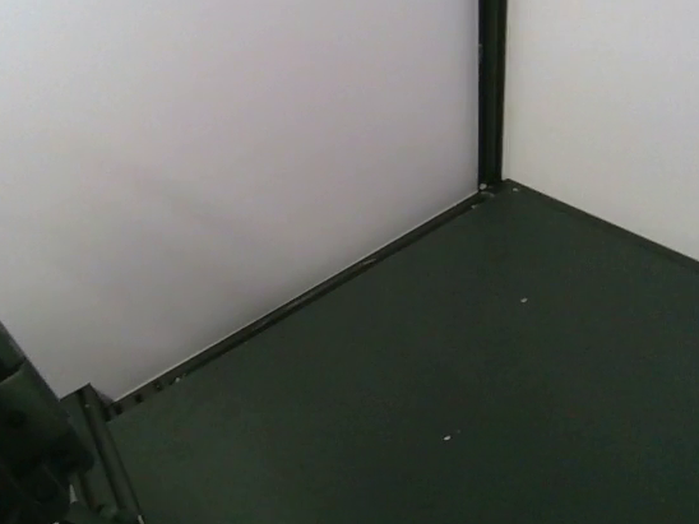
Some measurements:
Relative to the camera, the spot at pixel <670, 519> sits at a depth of 51.2 centimeters.
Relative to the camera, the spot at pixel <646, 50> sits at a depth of 70.2 centimeters.
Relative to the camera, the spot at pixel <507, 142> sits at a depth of 95.2 centimeters.
